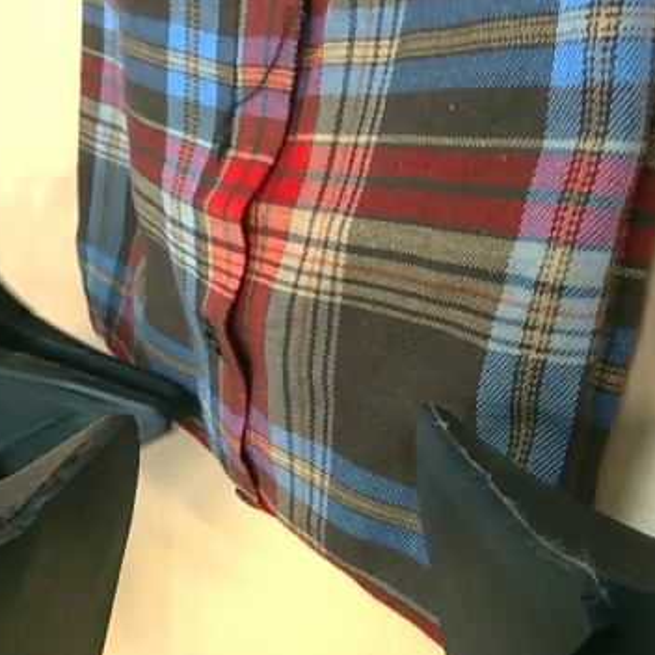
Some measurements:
Horizontally speaking, is the plaid cloth at (382, 103) right of the tool tip?
yes
In the approach direction, what's the distance between the fingertips and the plaid cloth at (382, 103) in millimetres?
roughly 66 millimetres
